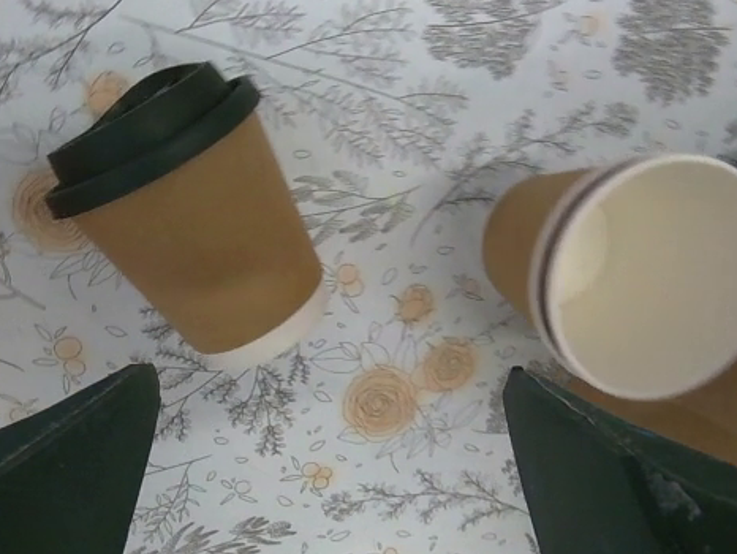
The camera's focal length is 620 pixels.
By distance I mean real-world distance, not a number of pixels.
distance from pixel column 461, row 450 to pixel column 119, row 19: 0.270 metres
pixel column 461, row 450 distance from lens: 0.340 metres
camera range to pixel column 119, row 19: 0.264 metres
